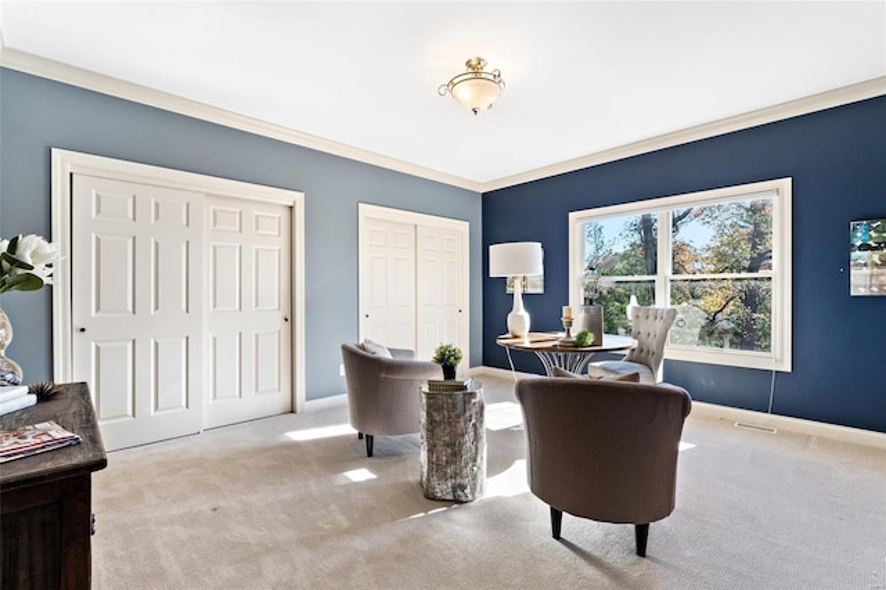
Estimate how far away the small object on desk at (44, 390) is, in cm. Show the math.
Edge pixels: (29, 393), (60, 388)
Real size ≈ 11.0 cm
Apparent size = √((60 - 29)² + (393 - 388)²) = 31 px
Focal length ≈ 420 px
Distance = focal length · real size / apparent size = 420 · 11.0 / 31 = 149.0 cm
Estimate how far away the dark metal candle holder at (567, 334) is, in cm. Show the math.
Edge pixels: (566, 318), (566, 346)
Real size ≈ 21.7 cm
Apparent size = 346 - 318 = 28 px
Distance = focal length · real size / apparent size = 420 · 21.7 / 28 = 325.5 cm
